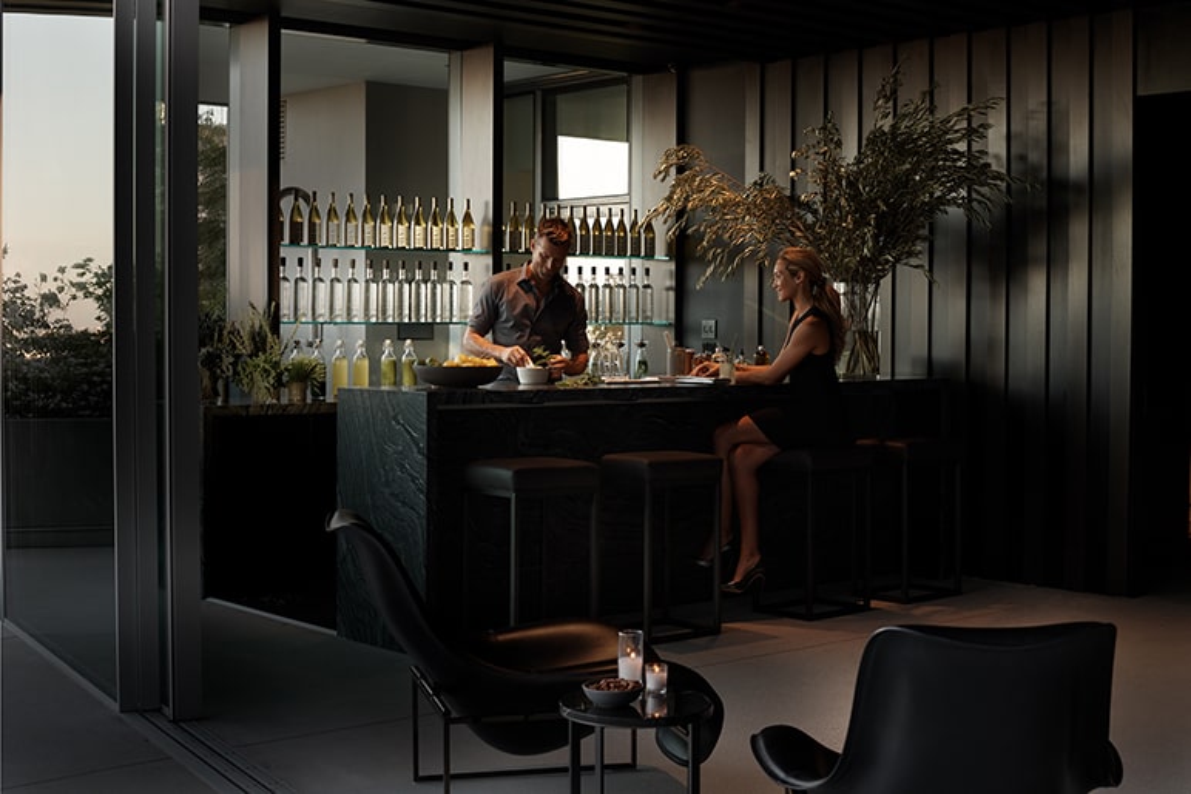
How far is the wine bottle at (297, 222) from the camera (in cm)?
807.0
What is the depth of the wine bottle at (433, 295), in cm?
844.5
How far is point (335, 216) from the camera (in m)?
8.281
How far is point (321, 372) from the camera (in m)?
7.762
